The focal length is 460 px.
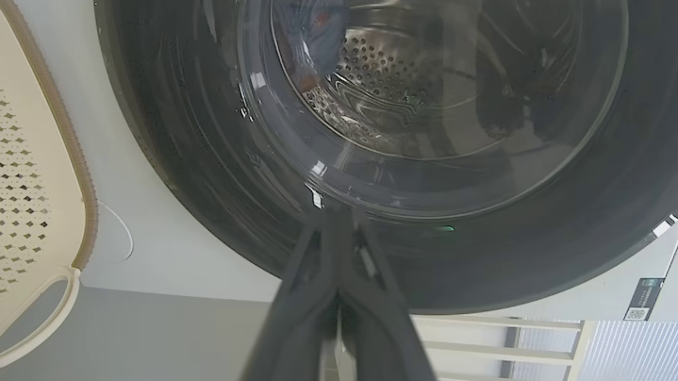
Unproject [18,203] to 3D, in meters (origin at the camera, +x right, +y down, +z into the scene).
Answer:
(-0.312, 0.012, 0.453)

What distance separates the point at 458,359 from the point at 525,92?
4.447 feet

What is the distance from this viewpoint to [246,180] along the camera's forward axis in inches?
15.81

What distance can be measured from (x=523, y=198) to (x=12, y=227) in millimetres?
477

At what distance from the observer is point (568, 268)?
383 millimetres

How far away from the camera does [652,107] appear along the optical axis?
30.7cm

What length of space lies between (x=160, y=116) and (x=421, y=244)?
245 millimetres

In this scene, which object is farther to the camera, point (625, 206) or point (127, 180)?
point (127, 180)

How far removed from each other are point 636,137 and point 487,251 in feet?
0.49

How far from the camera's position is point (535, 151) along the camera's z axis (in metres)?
0.38

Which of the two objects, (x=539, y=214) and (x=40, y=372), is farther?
(x=40, y=372)

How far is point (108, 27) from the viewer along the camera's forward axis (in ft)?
1.08

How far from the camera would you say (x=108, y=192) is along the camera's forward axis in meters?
0.49

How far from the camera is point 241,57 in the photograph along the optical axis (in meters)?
0.38

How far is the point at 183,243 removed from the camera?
518mm

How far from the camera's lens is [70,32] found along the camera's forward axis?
37.8 centimetres

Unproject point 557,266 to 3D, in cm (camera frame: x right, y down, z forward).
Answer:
(18.1, 6.3, 38.6)

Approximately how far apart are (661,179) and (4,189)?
0.57m

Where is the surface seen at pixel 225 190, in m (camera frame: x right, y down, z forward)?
(-0.096, -0.001, 0.398)

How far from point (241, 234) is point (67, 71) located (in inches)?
8.40
